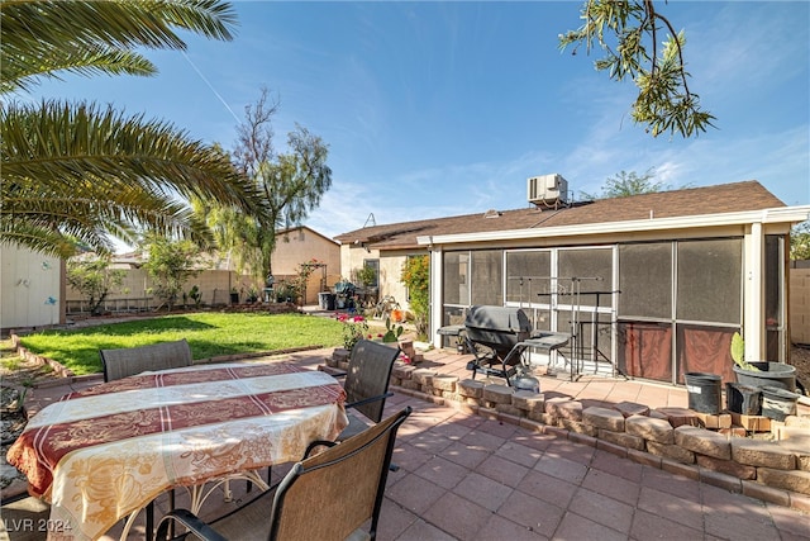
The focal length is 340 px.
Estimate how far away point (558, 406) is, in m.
4.04
